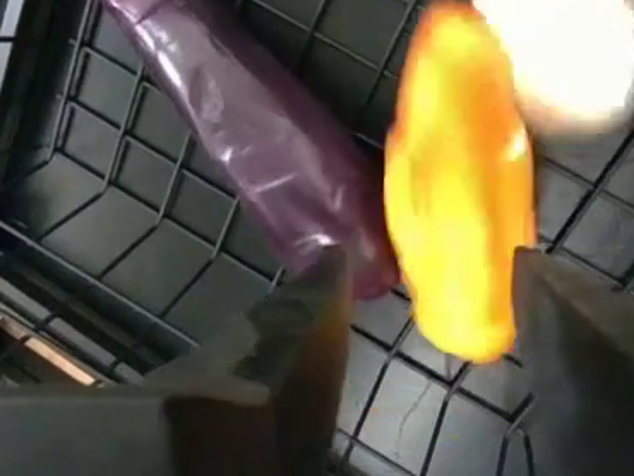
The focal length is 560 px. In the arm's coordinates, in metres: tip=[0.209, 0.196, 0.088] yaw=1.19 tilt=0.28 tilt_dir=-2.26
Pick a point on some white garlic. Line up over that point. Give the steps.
White garlic: pixel (564, 38)
Spot straight below the gripper: (461, 206)
Offset right in the picture ≈ 0.023 m
Offset up in the picture ≈ 0.044 m
Picture right, in the arm's axes = (cos(yaw), sin(yaw)) = (cos(1.19), sin(1.19)) = (0.372, 0.928)
Picture up, in the arm's axes = (-sin(yaw), cos(yaw)) = (-0.928, 0.372)
Move = offset right × picture right + offset up × picture up = 0.023 × (0.372, 0.928) + 0.044 × (-0.928, 0.372) = (-0.032, 0.038) m
Target = tip + move = (0.209, 0.196) + (-0.032, 0.038) = (0.177, 0.234) m
Length of the move = √((-0.032)² + 0.038²) = 0.050 m
Already lined up (within 0.02 m)? 0.050 ≥ 0.02, so no
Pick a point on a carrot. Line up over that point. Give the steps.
Carrot: pixel (466, 226)
Spot straight below the gripper: (461, 206)
Offset right in the picture ≈ 0.001 m
Offset up in the picture ≈ -0.006 m
Picture right, in the arm's axes = (cos(yaw), sin(yaw)) = (cos(1.19), sin(1.19)) = (0.372, 0.928)
Picture up, in the arm's axes = (-sin(yaw), cos(yaw)) = (-0.928, 0.372)
Move = offset right × picture right + offset up × picture up = 0.001 × (0.372, 0.928) + (-0.006) × (-0.928, 0.372) = (0.006, -0.001) m
Target = tip + move = (0.209, 0.196) + (0.006, -0.001) = (0.215, 0.195) m
Length of the move = √(0.006² + (-0.001)²) = 0.006 m
Already lined up (within 0.02 m)? 0.006 < 0.02, so yes
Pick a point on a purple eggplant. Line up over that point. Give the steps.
Purple eggplant: pixel (232, 136)
Spot straight below the gripper: (461, 206)
Offset right in the picture ≈ -0.071 m
Offset up in the picture ≈ 0.015 m
Picture right, in the arm's axes = (cos(yaw), sin(yaw)) = (cos(1.19), sin(1.19)) = (0.372, 0.928)
Picture up, in the arm's axes = (-sin(yaw), cos(yaw)) = (-0.928, 0.372)
Move = offset right × picture right + offset up × picture up = -0.071 × (0.372, 0.928) + 0.015 × (-0.928, 0.372) = (-0.040, -0.060) m
Target = tip + move = (0.209, 0.196) + (-0.040, -0.060) = (0.169, 0.136) m
Length of the move = √((-0.040)² + (-0.060)²) = 0.072 m
Already lined up (within 0.02 m)? 0.072 ≥ 0.02, so no
